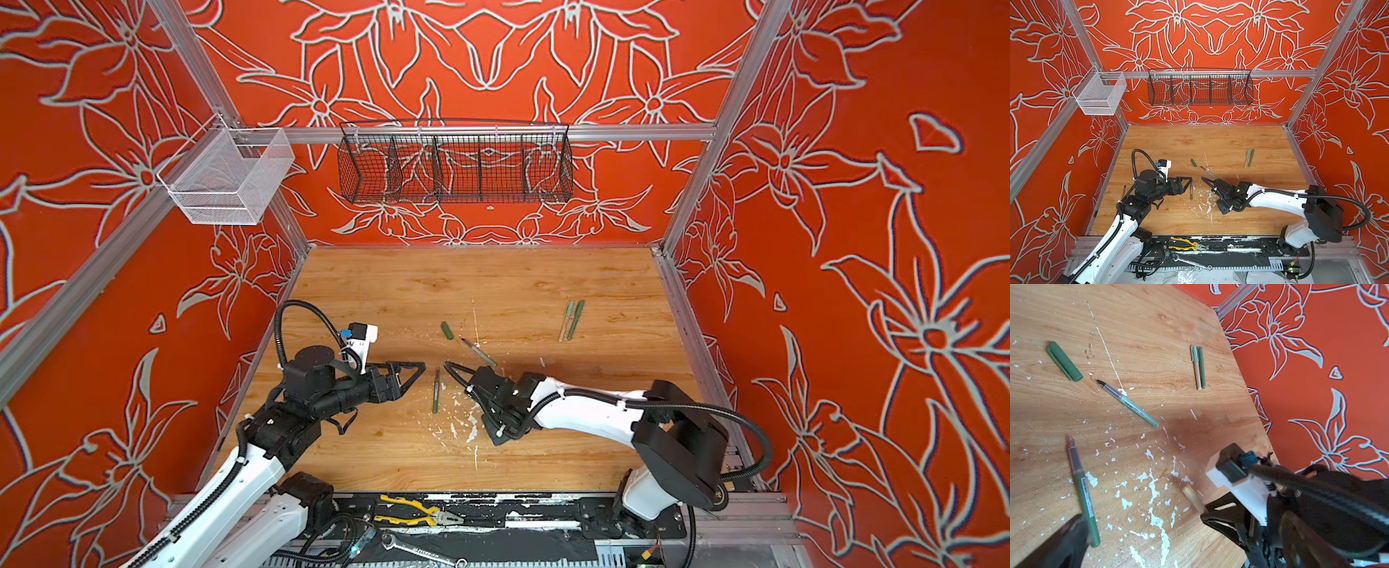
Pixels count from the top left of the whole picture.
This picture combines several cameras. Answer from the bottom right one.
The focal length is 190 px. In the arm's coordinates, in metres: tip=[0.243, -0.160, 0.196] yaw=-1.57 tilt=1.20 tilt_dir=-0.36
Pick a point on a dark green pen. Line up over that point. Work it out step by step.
Dark green pen: at (1082, 489)
Going straight down, the gripper lands at: (1067, 538)
Error right in the picture ≈ 0.000 m
Error up in the picture ≈ 0.046 m
Picture right, in the arm's axes = (cos(yaw), sin(yaw)) = (cos(-1.57), sin(-1.57)) = (0.001, -1.000)
Picture up, in the arm's axes = (-sin(yaw), cos(yaw)) = (1.000, 0.001)
Move = error right * picture right + error up * picture up = 0.000 * (0.001, -1.000) + 0.046 * (1.000, 0.001) = (0.046, 0.000) m
Target = tip + move = (0.243, -0.160) + (0.046, 0.000) = (0.289, -0.160) m
Length of the move = sqrt(0.046^2 + 0.000^2) = 0.046 m
Lined up to begin with (within 0.02 m)? 0.046 >= 0.02, so no
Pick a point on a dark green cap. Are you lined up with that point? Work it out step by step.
Dark green cap: at (1064, 364)
Going straight down, the gripper lands at: (1067, 538)
Error right in the picture ≈ -0.065 m
Error up in the picture ≈ 0.192 m
Picture right, in the arm's axes = (cos(yaw), sin(yaw)) = (cos(-1.57), sin(-1.57)) = (0.001, -1.000)
Picture up, in the arm's axes = (-sin(yaw), cos(yaw)) = (1.000, 0.001)
Move = error right * picture right + error up * picture up = -0.065 * (0.001, -1.000) + 0.192 * (1.000, 0.001) = (0.192, 0.065) m
Target = tip + move = (0.243, -0.160) + (0.192, 0.065) = (0.435, -0.095) m
Length of the move = sqrt(0.192^2 + 0.065^2) = 0.203 m
Lined up (within 0.02 m)? 0.203 >= 0.02, so no
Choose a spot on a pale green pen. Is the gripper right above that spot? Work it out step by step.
Pale green pen: at (1127, 403)
Going straight down, the gripper lands at: (1067, 538)
Error right in the picture ≈ 0.035 m
Error up in the picture ≈ 0.179 m
Picture right, in the arm's axes = (cos(yaw), sin(yaw)) = (cos(-1.57), sin(-1.57)) = (0.001, -1.000)
Picture up, in the arm's axes = (-sin(yaw), cos(yaw)) = (1.000, 0.001)
Move = error right * picture right + error up * picture up = 0.035 * (0.001, -1.000) + 0.179 * (1.000, 0.001) = (0.179, -0.035) m
Target = tip + move = (0.243, -0.160) + (0.179, -0.035) = (0.422, -0.195) m
Length of the move = sqrt(0.179^2 + (-0.035)^2) = 0.182 m
Lined up (within 0.02 m)? 0.182 >= 0.02, so no
